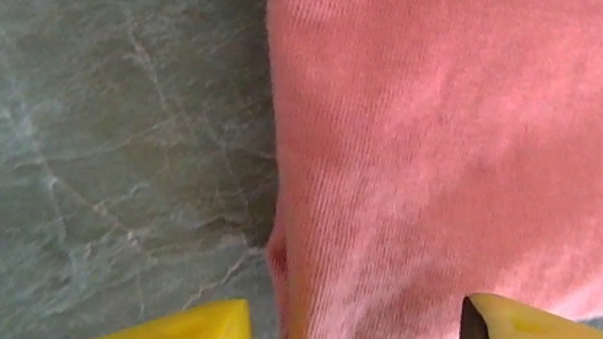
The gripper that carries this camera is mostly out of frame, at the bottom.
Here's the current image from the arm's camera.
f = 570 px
Q: If the hand keeps moving straight where it points, how far until the fingertips are level with the salmon-pink t-shirt at 544,12? Reply in plain English.
A: The salmon-pink t-shirt at 544,12: 3 cm.
Q: How far left or right should I steer the arm to line up with the salmon-pink t-shirt at 544,12? Reply in plain English.
A: Looks like 3 cm right.
Q: End effector frame, image vertical: up or down toward the salmon-pink t-shirt at 544,12? Reply in plain English.
A: Up in the wrist-cam view.
